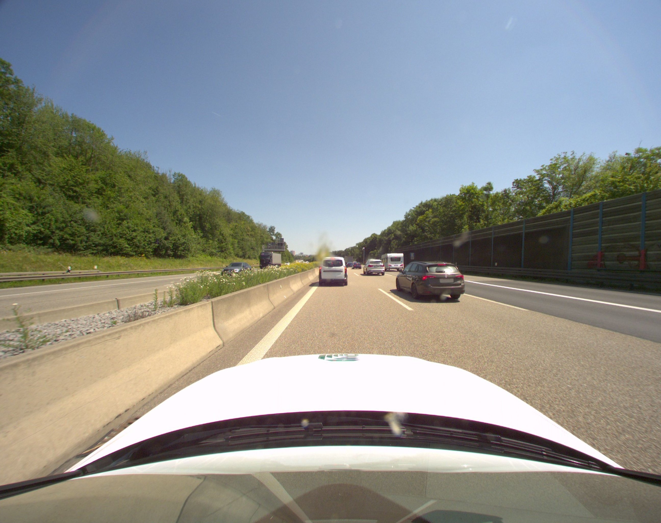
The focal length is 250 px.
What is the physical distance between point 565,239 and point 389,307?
16.6 meters

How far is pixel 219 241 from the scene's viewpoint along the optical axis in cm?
6677

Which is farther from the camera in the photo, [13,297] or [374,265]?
[374,265]

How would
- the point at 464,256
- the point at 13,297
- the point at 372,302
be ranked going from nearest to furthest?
the point at 372,302
the point at 13,297
the point at 464,256

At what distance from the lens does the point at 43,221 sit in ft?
81.5

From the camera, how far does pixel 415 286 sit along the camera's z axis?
9.80 m

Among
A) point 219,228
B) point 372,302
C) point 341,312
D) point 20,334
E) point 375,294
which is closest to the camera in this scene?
point 20,334

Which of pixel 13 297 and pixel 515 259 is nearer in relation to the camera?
pixel 13 297

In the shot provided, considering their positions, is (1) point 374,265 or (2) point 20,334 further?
(1) point 374,265

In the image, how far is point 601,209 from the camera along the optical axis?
1459 cm

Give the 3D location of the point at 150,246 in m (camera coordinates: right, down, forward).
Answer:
(-27.82, -2.02, 37.30)

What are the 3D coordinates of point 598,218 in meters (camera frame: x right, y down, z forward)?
(15.73, -2.46, 14.79)

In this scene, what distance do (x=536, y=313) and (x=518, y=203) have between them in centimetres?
3099

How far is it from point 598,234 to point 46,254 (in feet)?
151

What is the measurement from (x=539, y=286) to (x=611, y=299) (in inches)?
196

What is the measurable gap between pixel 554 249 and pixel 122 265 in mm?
43230

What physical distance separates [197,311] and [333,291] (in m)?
8.62

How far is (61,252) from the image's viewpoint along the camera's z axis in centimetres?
2651

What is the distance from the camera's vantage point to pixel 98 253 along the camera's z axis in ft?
99.8

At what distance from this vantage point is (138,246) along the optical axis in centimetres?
3552

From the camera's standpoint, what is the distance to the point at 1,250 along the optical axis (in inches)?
854

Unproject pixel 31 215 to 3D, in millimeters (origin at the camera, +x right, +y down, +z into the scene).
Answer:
(-29170, -4175, 23769)

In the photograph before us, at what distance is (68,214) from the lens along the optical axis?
26.8m
